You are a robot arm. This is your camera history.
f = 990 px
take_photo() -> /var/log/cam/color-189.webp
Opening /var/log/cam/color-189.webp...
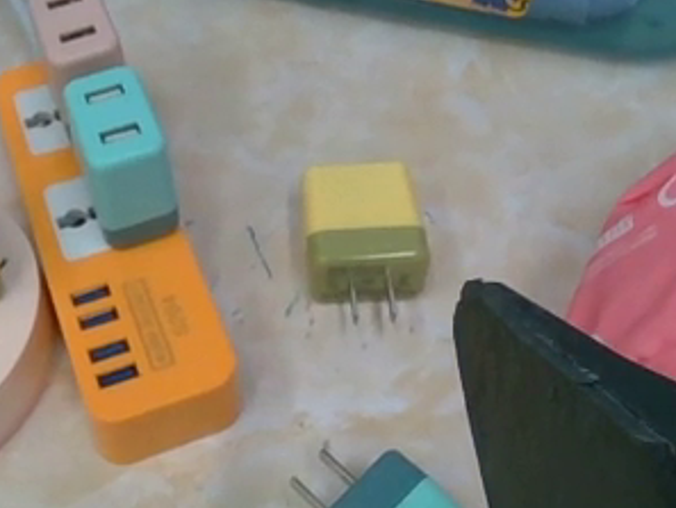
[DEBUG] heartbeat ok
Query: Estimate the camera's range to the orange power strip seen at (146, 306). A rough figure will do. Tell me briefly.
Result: Close to 32 cm.
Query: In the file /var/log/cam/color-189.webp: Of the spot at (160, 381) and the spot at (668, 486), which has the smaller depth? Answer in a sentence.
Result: The closer one is the spot at (668, 486).
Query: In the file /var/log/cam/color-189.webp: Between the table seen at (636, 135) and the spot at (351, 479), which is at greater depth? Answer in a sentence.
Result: The more distant is the table seen at (636, 135).
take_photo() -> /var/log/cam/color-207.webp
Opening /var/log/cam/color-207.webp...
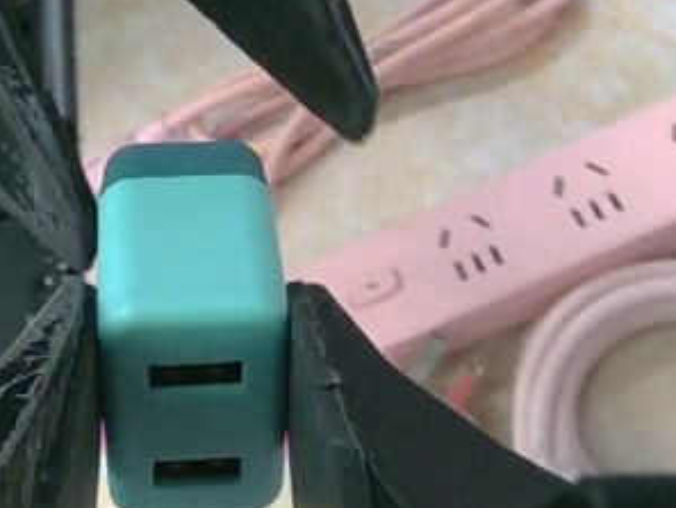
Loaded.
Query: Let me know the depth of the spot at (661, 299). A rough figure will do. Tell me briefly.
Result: Looks like 32 cm.
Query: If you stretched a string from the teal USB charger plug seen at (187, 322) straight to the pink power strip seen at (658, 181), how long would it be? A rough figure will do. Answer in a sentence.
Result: I'd say 24 cm.
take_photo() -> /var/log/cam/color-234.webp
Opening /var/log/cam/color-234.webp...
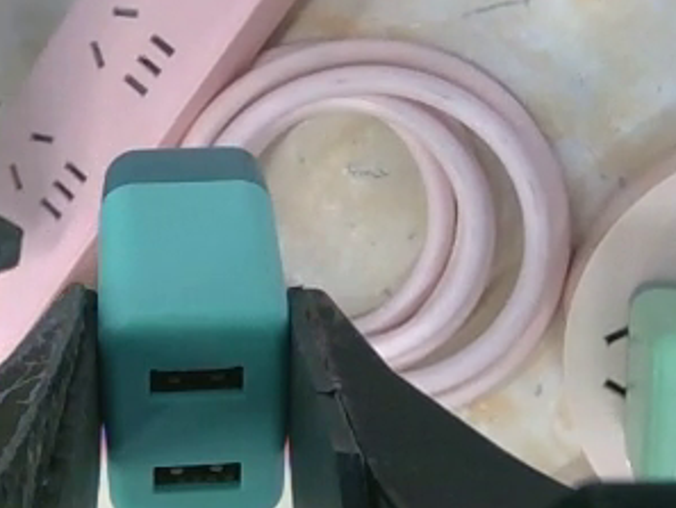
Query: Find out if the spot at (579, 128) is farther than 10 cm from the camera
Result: yes
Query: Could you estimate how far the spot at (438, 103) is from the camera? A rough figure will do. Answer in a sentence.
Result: The camera is 24 cm from the spot at (438, 103).
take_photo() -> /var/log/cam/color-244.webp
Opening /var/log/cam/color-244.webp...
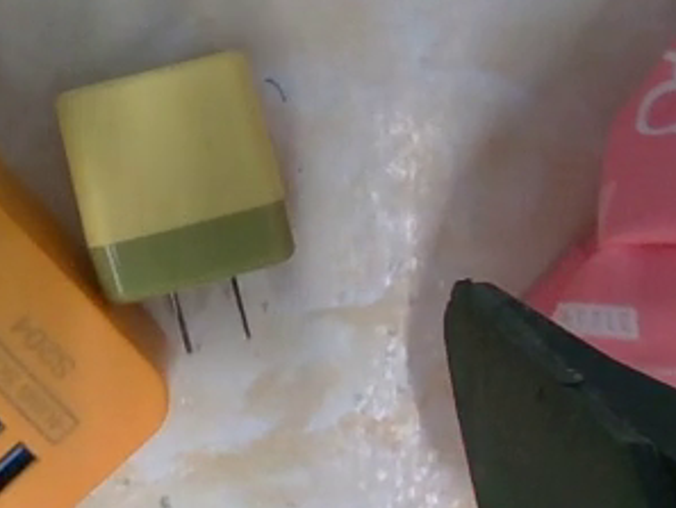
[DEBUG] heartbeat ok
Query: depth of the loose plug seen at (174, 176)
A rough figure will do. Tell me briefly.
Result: Approximately 19 cm.
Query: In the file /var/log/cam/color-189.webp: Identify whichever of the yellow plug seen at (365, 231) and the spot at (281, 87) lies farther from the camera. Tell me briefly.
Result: The spot at (281, 87), I'd say.
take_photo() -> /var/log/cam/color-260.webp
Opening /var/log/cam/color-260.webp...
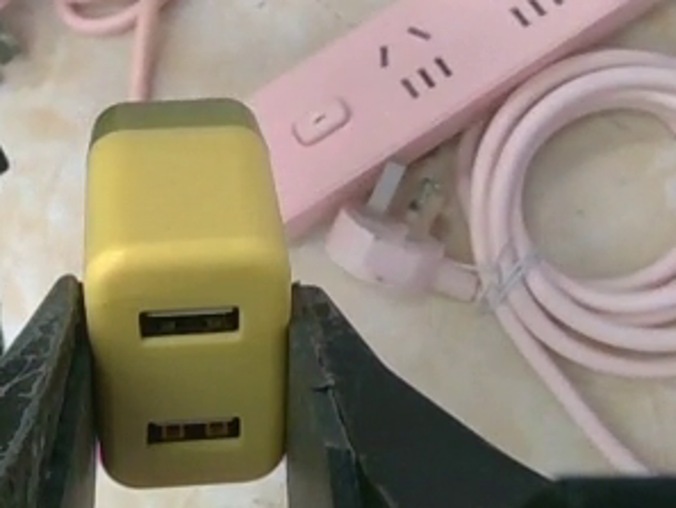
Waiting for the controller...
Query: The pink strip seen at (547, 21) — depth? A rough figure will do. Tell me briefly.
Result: Depth: 31 cm.
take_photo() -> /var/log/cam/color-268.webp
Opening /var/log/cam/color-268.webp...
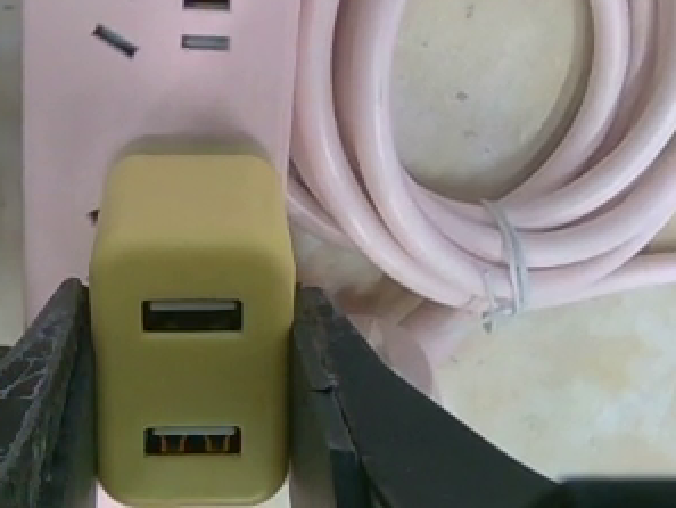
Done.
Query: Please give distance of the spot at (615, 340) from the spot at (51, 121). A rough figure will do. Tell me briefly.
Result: Approximately 15 cm.
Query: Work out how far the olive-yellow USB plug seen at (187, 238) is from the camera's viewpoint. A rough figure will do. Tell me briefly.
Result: Approximately 12 cm.
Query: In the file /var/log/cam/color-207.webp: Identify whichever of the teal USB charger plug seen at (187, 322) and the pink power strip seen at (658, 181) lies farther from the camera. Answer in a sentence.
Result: The pink power strip is the more distant one.
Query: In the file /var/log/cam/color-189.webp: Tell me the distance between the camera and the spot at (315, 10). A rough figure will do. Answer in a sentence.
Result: It's 44 cm away.
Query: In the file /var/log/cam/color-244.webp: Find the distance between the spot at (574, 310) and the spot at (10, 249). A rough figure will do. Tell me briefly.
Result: 11 cm or so.
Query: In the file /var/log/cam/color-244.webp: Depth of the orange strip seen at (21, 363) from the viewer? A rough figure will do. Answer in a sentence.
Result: I'd say 19 cm.
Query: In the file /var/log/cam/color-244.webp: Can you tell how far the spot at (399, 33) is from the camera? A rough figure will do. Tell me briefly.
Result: 22 cm or so.
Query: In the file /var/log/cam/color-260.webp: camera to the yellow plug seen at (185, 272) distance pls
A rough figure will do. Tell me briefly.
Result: Around 12 cm.
